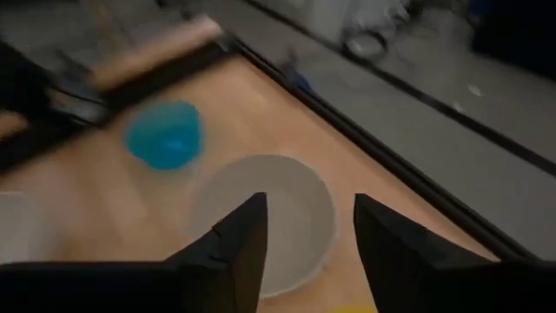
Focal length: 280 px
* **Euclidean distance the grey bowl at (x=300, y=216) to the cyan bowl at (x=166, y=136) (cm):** 23.4
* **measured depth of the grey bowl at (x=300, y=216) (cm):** 36.6
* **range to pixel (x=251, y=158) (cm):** 41.1
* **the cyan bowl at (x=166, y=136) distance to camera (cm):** 42.7
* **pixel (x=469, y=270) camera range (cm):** 4.7
